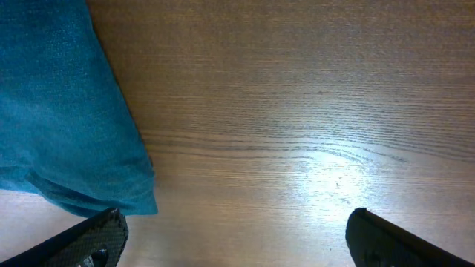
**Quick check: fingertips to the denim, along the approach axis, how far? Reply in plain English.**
Around 111 millimetres to go.

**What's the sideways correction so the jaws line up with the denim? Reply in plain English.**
Should be 144 millimetres to the left.

